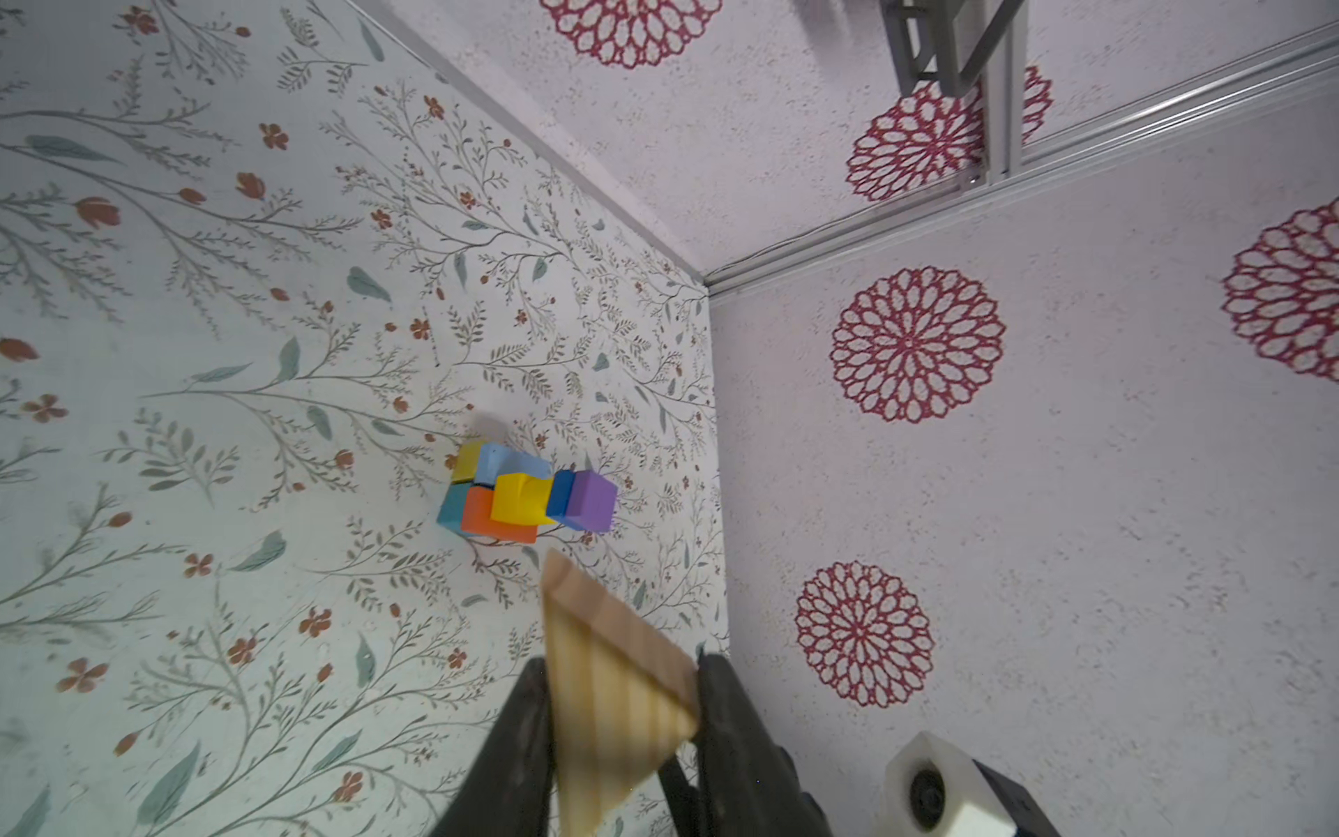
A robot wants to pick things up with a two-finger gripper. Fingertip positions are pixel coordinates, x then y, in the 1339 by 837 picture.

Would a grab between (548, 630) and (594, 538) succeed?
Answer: No

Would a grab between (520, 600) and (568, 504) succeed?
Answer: No

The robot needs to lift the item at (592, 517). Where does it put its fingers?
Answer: [[562, 545], [576, 468]]

